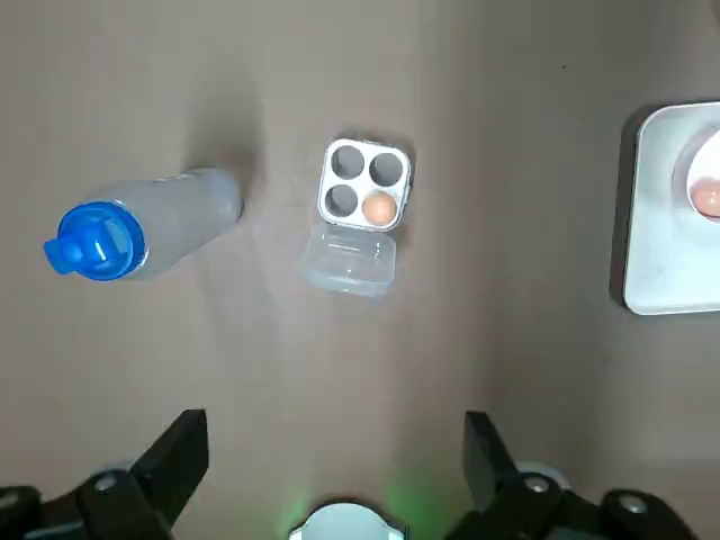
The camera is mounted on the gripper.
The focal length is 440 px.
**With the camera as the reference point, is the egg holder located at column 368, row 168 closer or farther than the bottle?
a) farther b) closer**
a

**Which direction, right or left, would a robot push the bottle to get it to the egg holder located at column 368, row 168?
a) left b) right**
b

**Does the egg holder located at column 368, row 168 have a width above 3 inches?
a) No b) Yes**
b

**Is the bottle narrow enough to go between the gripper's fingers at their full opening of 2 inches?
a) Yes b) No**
b

